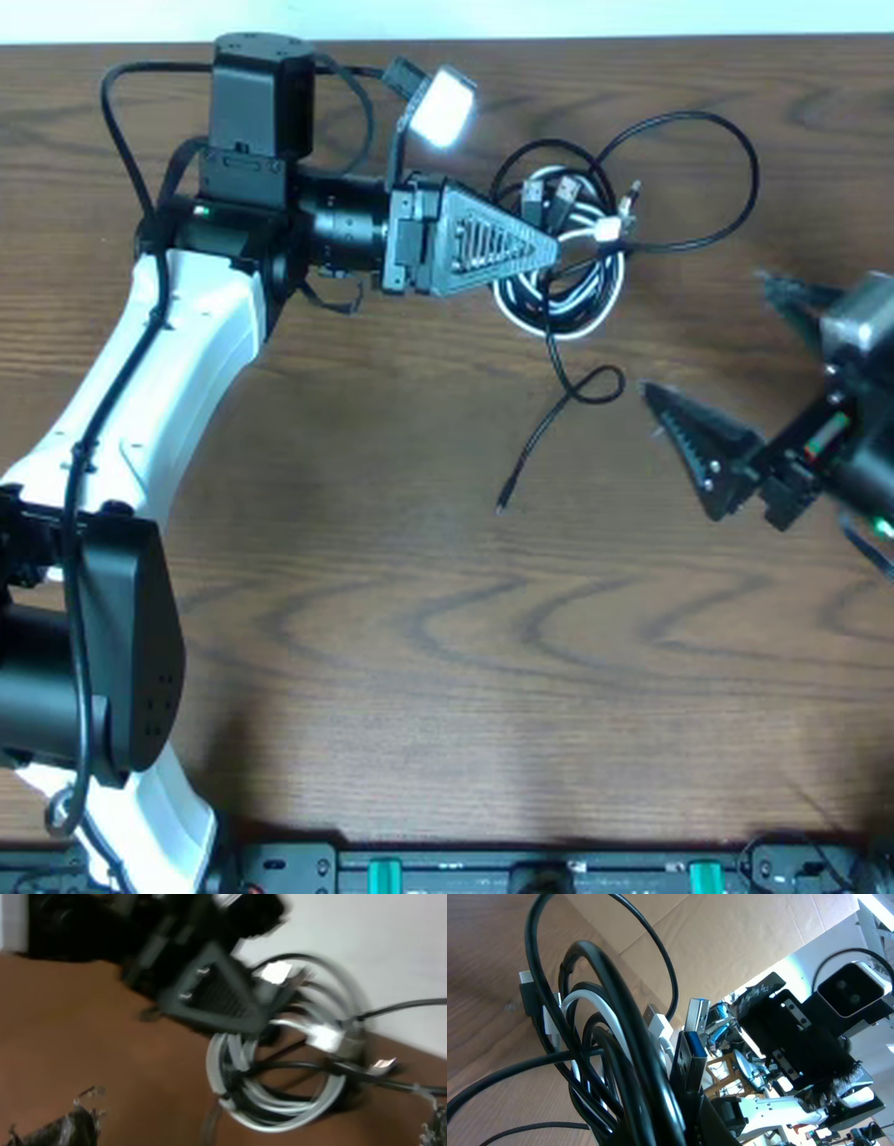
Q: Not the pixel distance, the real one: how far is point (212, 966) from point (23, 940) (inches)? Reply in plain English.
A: Somewhere around 5.2 inches.
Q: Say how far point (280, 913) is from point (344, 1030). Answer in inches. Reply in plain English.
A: roughly 4.6 inches
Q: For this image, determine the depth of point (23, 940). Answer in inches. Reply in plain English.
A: Point (23, 940) sits about 9.6 inches away.
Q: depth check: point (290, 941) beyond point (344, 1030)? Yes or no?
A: yes
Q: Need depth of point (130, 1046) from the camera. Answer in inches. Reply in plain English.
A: That's 29.1 inches.
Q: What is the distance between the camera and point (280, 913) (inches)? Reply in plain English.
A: Close to 10.4 inches.
